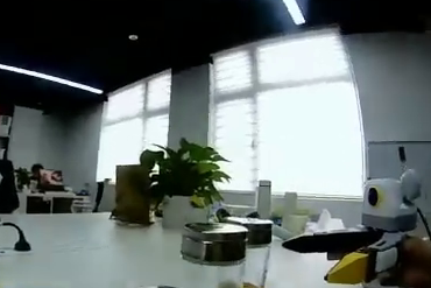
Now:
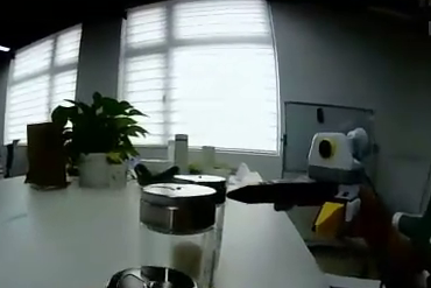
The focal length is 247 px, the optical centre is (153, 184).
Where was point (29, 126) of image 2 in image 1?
[118, 167]
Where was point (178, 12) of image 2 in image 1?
[262, 55]
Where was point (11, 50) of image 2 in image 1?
[103, 93]
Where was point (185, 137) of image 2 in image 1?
[269, 183]
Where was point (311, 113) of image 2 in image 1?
[393, 152]
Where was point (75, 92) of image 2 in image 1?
[167, 136]
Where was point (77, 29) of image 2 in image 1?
[167, 75]
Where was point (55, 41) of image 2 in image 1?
[146, 86]
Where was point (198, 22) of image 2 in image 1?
[282, 65]
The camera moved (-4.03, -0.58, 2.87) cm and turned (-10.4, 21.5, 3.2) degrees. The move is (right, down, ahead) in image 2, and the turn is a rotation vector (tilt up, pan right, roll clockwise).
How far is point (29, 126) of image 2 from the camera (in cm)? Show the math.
Match in image 1: (118, 167)
Lens distortion: too large to triangulate
Depth ≈ 91.1 cm
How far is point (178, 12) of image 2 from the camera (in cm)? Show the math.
Match in image 1: (262, 55)
Lens distortion: too large to triangulate
Depth ≈ 224.5 cm
